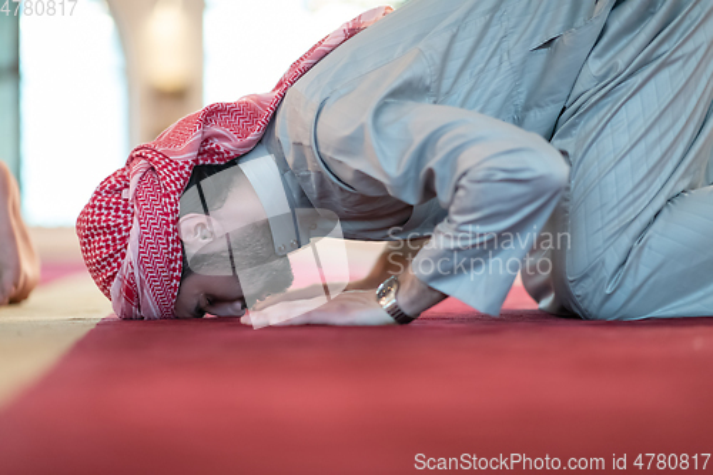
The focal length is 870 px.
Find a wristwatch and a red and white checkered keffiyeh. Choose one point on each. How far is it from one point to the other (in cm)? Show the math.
Wristwatch: at (391, 300), depth ~ 100.1 cm
Red and white checkered keffiyeh: at (160, 184), depth ~ 105.8 cm
Offset across the image ~ 31.2 cm
Depth offset = 105.8 - 100.1 = 5.7 cm
Total distance = sqrt(offset across the image**2 + depth offset**2) = sqrt(31.2**2 + 5.7**2) = 31.7 cm
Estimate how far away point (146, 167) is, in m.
1.067
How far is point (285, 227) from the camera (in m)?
1.126
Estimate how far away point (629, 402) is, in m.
0.735
